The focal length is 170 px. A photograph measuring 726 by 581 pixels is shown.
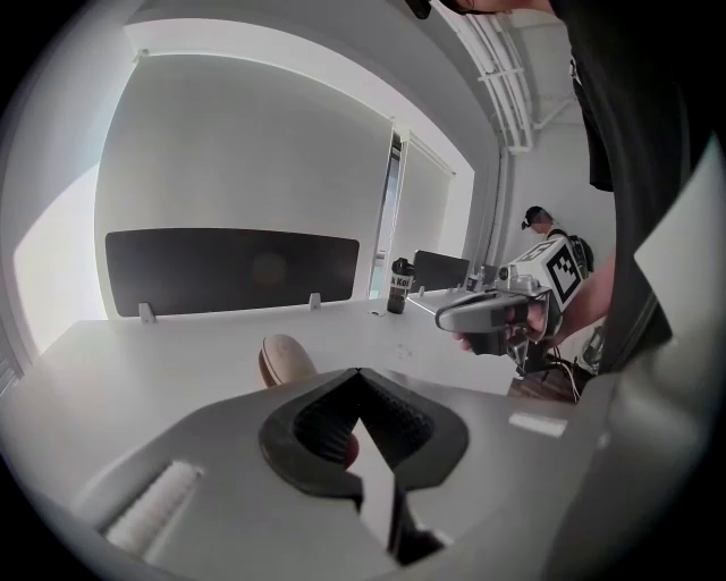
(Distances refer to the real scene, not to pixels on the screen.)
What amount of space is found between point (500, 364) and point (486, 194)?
7.081 feet

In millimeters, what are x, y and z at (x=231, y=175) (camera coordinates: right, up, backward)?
(-466, 405, -459)

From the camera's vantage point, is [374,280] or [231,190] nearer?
[231,190]

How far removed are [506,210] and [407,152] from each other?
2.421m

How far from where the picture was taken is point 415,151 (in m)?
1.002

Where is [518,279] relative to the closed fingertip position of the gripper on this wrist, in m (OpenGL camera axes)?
(0.197, 0.064, -0.068)

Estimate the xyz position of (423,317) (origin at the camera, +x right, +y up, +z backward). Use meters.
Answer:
(0.259, -0.123, -0.692)

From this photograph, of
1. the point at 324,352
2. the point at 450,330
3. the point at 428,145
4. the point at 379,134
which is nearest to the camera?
the point at 450,330

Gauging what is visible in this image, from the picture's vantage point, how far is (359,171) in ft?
2.530

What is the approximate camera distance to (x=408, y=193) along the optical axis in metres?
1.070

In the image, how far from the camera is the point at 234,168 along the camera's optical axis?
1.491 feet

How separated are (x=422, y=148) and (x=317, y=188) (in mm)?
959

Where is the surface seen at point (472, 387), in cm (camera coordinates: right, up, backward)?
(25.8, -23.3, -32.7)

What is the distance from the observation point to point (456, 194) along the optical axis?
1420 mm

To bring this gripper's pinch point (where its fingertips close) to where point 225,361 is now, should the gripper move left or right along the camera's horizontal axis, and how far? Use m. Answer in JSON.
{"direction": "left", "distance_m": 0.294}

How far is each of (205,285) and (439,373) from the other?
2.169 ft

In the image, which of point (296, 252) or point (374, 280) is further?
point (374, 280)

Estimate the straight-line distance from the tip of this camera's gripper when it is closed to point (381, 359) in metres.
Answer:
0.318

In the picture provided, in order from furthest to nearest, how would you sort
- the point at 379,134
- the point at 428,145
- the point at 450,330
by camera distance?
the point at 428,145 → the point at 379,134 → the point at 450,330

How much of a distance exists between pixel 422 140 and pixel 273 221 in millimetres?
1206

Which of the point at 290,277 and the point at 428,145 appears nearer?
the point at 290,277

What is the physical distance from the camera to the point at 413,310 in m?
0.752

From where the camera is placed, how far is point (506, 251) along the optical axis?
7.928 ft

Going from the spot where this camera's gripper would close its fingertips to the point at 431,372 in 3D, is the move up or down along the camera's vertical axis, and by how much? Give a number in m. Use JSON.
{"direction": "down", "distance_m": 0.151}

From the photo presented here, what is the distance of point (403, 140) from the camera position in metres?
0.941

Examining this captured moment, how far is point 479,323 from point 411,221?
45.33 inches

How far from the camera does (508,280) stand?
0.634 feet
